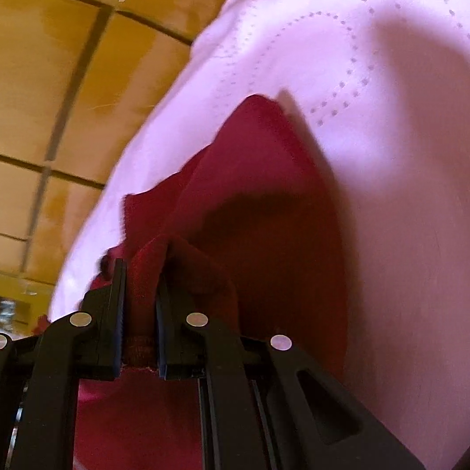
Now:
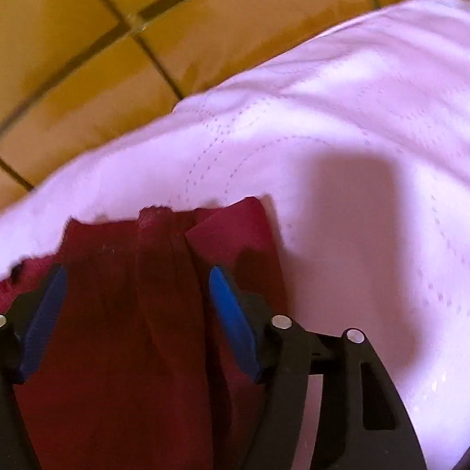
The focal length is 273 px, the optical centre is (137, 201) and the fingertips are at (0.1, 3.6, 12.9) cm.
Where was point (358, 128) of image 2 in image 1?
out of view
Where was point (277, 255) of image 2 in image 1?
[309, 156]
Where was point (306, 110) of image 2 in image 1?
out of view
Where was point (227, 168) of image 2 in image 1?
[244, 86]
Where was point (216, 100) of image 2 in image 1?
[215, 29]
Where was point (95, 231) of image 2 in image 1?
[149, 197]
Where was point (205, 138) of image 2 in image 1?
[218, 68]
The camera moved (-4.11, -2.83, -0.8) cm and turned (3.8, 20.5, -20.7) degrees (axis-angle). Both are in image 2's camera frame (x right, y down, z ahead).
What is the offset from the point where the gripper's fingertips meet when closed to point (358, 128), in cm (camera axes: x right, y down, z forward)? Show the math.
Same point in image 1: out of view, so can't triangulate
Depth ≈ 15.5 cm
Right of the camera ≈ 17.1 cm
Down from the camera ≈ -5.7 cm
Offset = (right, down, depth) - fingertips = (17.1, -5.7, 15.5) - (0.1, 3.6, 12.9) = (17.0, -9.3, 2.6) cm
If I closed now, would that point be between the fingertips? no
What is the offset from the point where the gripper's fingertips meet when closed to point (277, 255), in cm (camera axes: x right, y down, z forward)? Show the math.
Same point in image 1: (309, 156)
Lens distortion: too large to triangulate
Depth ≈ 14.6 cm
Right of the camera ≈ 8.3 cm
Down from the camera ≈ 3.2 cm
Offset = (right, down, depth) - fingertips = (8.3, 3.2, 14.6) - (0.1, 3.6, 12.9) = (8.2, -0.4, 1.7) cm
If I closed now, would that point be between the fingertips? no
